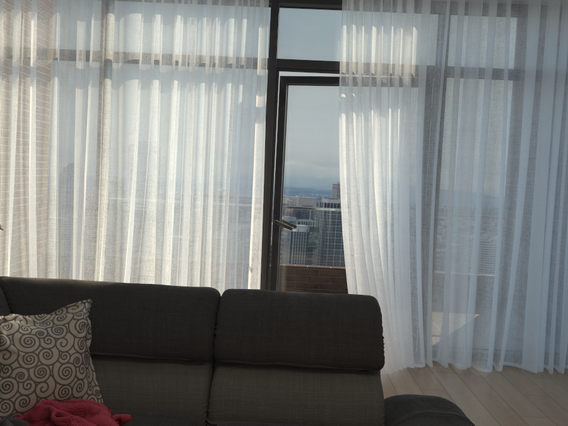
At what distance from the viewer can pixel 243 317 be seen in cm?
216

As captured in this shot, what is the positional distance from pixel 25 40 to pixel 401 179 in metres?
2.70

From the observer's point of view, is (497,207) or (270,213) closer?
(497,207)

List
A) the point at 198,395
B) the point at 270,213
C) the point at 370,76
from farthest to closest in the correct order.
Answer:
1. the point at 270,213
2. the point at 370,76
3. the point at 198,395

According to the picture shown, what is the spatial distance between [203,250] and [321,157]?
1.11 m

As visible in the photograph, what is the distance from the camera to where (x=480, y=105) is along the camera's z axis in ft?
12.1

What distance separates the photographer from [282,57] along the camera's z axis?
3961 millimetres

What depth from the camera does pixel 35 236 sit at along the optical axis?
148 inches

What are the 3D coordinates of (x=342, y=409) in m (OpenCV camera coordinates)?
(0.21, 0.71, 2.04)

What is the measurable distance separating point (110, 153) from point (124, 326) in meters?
1.86

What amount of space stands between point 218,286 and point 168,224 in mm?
554

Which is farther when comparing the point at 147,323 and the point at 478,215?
the point at 478,215

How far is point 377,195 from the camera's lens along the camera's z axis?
366cm

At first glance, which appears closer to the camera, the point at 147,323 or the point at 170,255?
the point at 147,323

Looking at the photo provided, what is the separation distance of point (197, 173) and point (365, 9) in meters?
1.55

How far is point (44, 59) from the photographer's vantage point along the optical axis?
3.68 m

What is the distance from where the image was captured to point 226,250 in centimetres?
375

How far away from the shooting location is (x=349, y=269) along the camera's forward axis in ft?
11.6

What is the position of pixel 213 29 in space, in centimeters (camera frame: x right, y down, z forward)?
(-47, -122, 369)

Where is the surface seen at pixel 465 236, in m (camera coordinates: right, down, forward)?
(1.19, 0.16, 3.70)

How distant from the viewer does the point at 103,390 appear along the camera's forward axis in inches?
80.6

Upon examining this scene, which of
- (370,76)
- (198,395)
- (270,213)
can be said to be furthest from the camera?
(270,213)

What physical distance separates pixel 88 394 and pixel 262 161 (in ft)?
6.75
